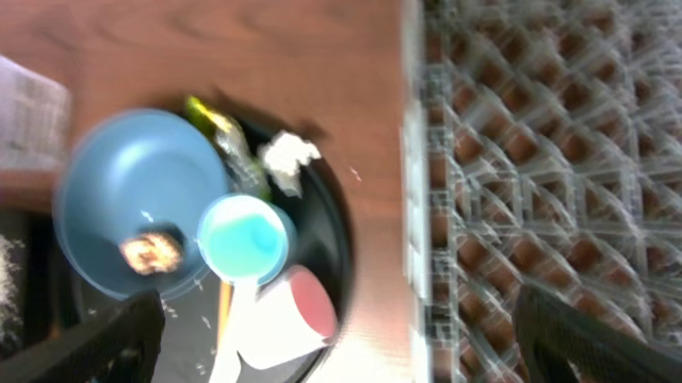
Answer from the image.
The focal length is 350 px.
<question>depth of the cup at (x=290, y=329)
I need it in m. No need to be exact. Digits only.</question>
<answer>0.31</answer>
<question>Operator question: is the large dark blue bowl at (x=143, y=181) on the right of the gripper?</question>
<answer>no</answer>
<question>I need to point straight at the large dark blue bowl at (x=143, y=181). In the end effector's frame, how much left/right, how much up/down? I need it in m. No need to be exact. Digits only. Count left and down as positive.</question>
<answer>[0.24, 0.09]</answer>
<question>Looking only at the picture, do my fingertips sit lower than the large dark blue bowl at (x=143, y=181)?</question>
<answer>yes</answer>
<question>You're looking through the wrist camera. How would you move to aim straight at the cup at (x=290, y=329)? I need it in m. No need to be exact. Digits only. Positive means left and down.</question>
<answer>[0.04, 0.17]</answer>
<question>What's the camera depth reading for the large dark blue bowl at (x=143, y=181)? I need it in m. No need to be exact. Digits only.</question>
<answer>0.41</answer>
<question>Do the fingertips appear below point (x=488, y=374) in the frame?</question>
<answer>no</answer>
